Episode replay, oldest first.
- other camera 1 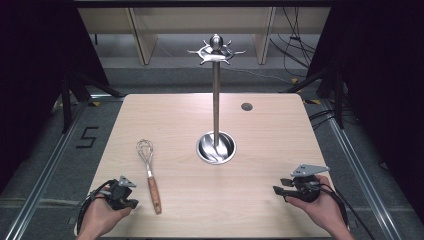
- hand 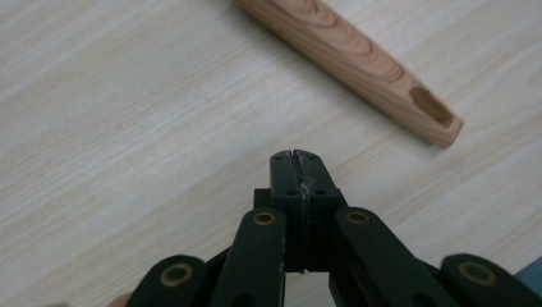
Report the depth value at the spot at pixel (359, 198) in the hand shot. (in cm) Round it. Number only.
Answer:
15
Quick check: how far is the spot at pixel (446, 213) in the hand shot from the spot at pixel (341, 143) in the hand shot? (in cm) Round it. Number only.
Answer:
7
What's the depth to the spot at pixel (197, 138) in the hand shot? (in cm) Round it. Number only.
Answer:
15
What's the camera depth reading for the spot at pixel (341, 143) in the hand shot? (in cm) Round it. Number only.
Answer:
15
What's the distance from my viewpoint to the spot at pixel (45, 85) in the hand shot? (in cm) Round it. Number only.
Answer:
15
